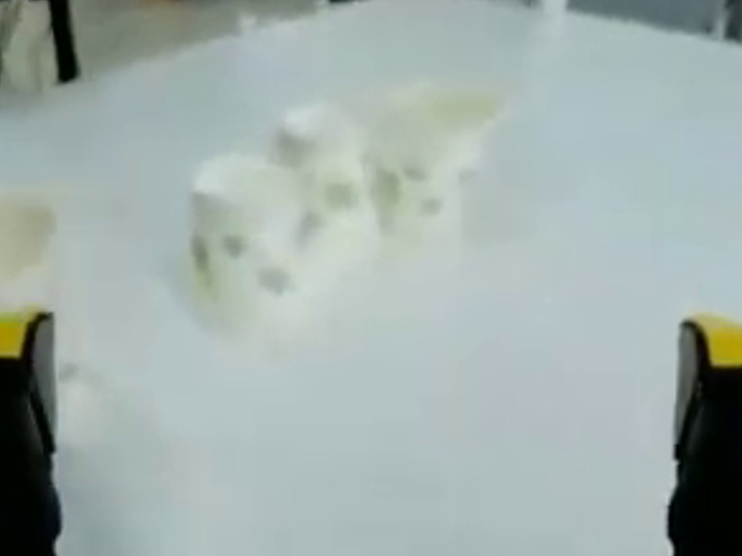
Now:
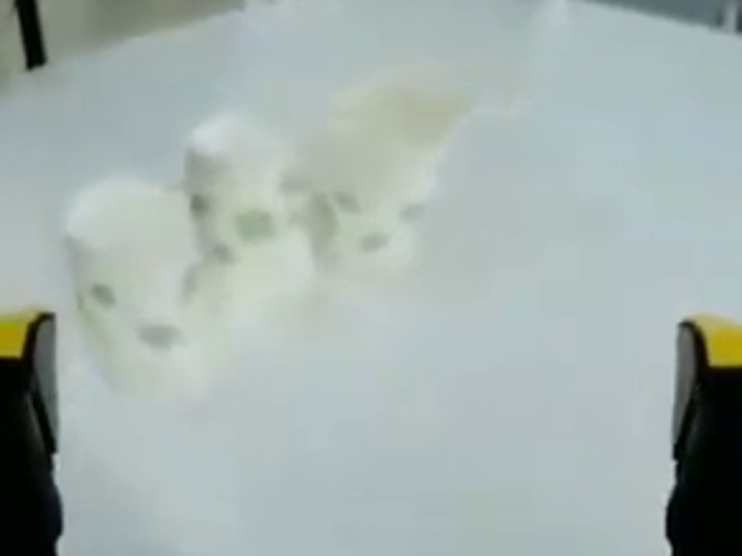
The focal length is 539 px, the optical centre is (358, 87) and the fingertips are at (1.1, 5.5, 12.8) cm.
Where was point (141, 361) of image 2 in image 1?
[252, 308]
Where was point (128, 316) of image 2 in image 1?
[250, 263]
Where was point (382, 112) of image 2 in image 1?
[431, 106]
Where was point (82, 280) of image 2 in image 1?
[211, 233]
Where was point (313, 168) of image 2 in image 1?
[381, 150]
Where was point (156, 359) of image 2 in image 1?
[266, 304]
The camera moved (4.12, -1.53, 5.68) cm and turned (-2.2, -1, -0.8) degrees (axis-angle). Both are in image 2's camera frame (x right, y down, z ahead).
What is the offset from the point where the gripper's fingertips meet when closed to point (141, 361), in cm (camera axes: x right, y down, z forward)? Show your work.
In image 1: (252, 308)
Lens distortion: too large to triangulate
Depth ≈ 19.1 cm
Right of the camera ≈ -9.1 cm
Down from the camera ≈ 11.5 cm
Offset = (right, down, depth) - fingertips = (-9.1, 11.5, 19.1) - (1.1, 5.5, 12.8) = (-10.2, 6.0, 6.3) cm
Is that point where the fingertips would close? no
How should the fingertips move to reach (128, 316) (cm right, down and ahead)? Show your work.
In image 1: (250, 263)
Lens distortion: too large to triangulate
Depth ≈ 18.0 cm
Right of the camera ≈ -8.8 cm
Down from the camera ≈ 8.8 cm
Offset = (right, down, depth) - fingertips = (-8.8, 8.8, 18.0) - (1.1, 5.5, 12.8) = (-9.9, 3.3, 5.2) cm
Is that point where the fingertips would close? no
